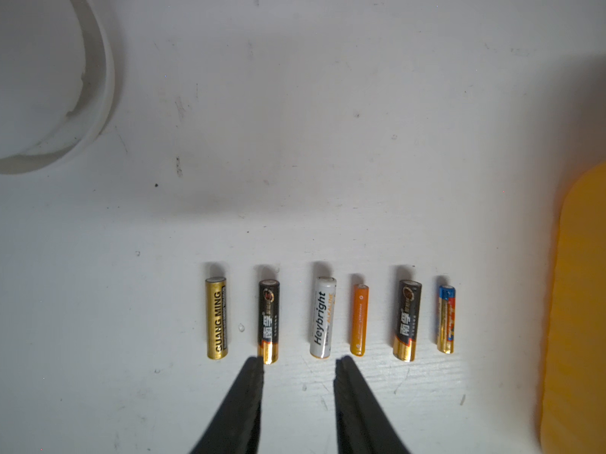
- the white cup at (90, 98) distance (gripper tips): 18 centimetres
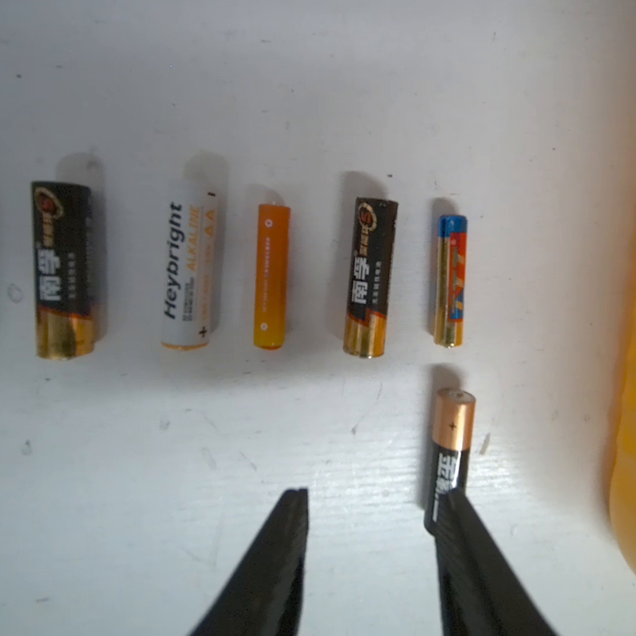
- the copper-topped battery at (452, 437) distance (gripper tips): 5 centimetres
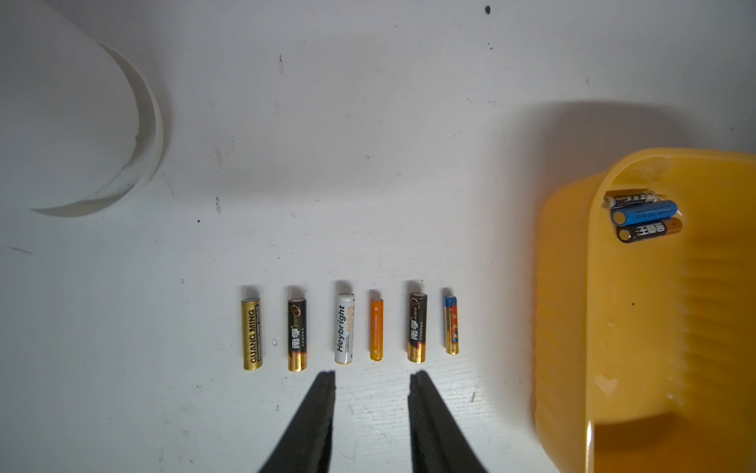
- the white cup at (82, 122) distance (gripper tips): 21 centimetres
